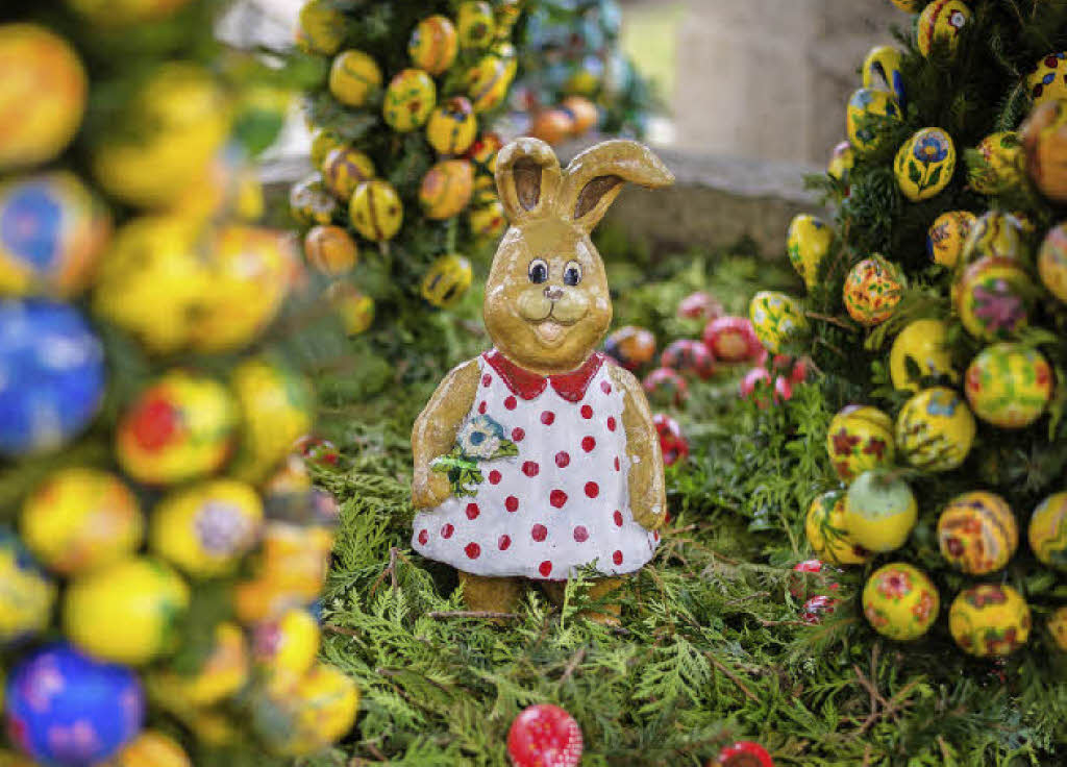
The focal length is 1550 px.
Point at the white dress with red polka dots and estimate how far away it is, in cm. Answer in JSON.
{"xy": [544, 483], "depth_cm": 100.4}
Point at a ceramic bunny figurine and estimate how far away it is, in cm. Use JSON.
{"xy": [544, 399], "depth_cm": 100.8}
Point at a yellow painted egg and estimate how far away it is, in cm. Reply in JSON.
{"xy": [126, 611], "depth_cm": 67.3}
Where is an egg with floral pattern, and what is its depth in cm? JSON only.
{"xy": [1009, 386], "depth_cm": 80.2}
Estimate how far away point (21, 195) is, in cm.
64.2
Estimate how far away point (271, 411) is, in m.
0.71
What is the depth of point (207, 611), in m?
0.70
